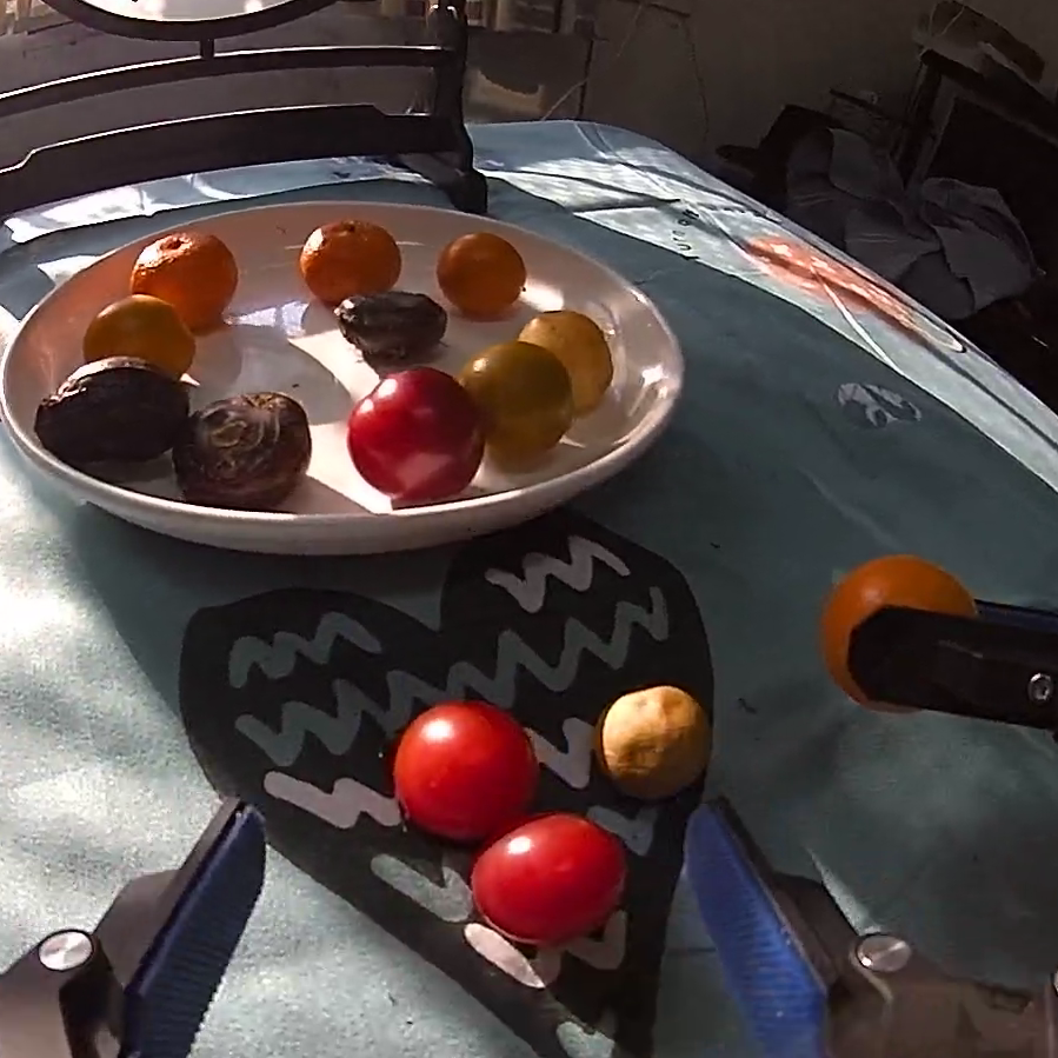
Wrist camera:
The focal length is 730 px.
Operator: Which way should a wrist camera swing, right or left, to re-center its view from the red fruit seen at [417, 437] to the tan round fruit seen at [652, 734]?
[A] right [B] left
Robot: A
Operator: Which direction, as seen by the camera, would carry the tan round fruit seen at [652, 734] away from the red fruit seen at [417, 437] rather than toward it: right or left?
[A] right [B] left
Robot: A
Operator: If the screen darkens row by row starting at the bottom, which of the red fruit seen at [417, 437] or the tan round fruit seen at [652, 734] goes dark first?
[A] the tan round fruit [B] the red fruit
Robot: A
